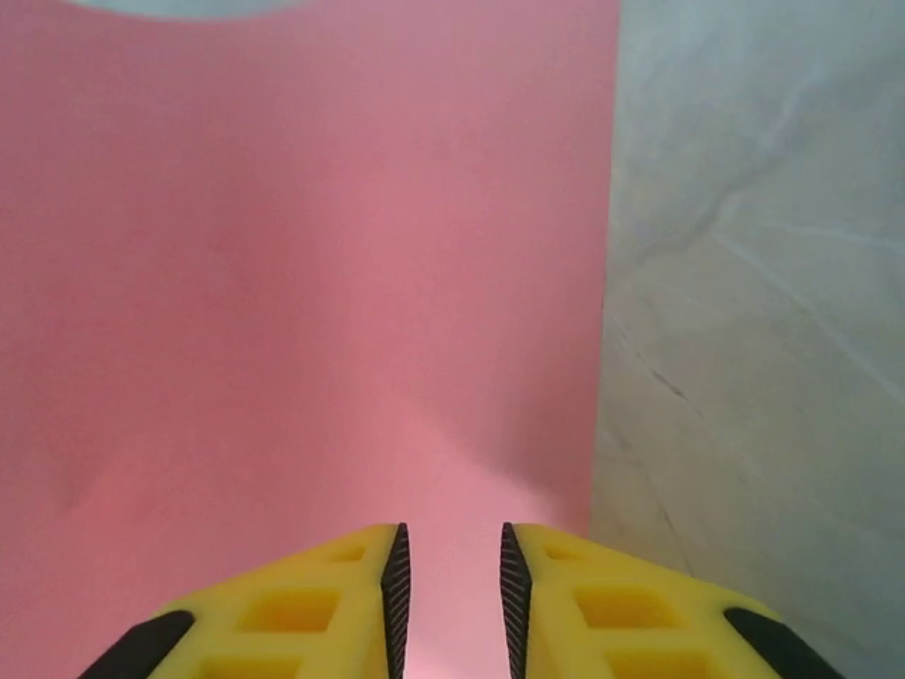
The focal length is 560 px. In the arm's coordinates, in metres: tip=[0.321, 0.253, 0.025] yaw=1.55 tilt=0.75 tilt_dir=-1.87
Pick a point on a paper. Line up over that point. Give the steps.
Paper: pixel (310, 255)
Where the gripper would land: (495, 521)
Gap right in the picture ≈ -0.033 m
Gap up in the picture ≈ 0.047 m
Picture right, in the arm's axes = (cos(yaw), sin(yaw)) = (cos(1.55), sin(1.55)) = (0.021, 1.000)
Picture up, in the arm's axes = (-sin(yaw), cos(yaw)) = (-1.000, 0.021)
Move = gap right × picture right + gap up × picture up = -0.033 × (0.021, 1.000) + 0.047 × (-1.000, 0.021) = (-0.048, -0.032) m
New position = tip + move = (0.321, 0.253) + (-0.048, -0.032) = (0.273, 0.221) m
Distance to move = √((-0.048)² + (-0.032)²) = 0.058 m
Lined up before moving (within 0.02 m)? 0.058 ≥ 0.02, so no
